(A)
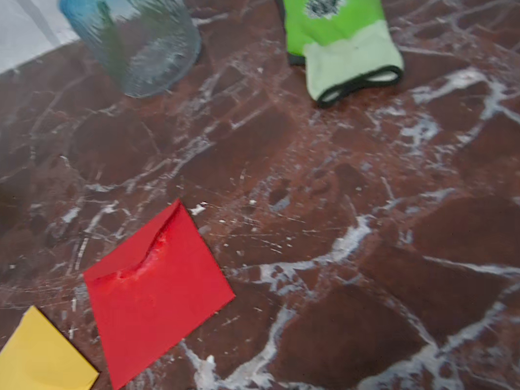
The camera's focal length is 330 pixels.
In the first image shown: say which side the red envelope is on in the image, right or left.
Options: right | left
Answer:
left
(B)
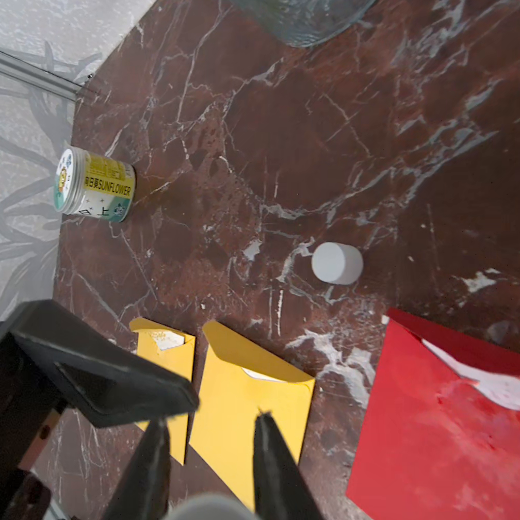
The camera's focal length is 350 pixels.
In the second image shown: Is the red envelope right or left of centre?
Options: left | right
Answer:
right
